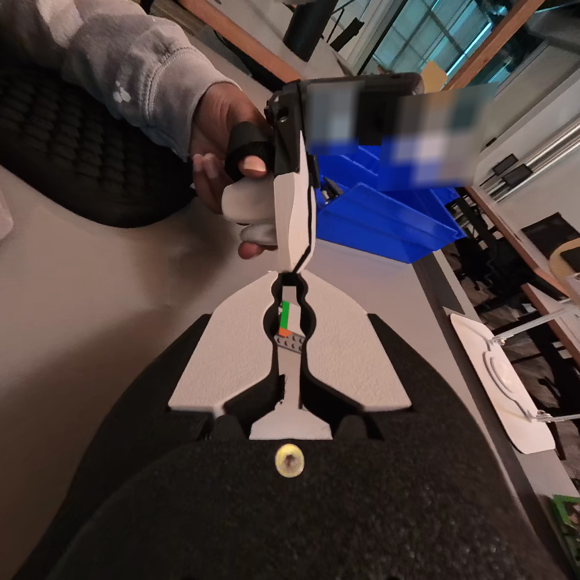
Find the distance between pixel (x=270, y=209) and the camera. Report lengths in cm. 14.9 cm
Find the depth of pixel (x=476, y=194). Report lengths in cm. 169.3 cm
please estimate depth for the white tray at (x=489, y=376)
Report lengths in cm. 41.0 cm
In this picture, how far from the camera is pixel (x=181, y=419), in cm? 6.1 cm
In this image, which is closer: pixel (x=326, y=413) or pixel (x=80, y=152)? pixel (x=326, y=413)
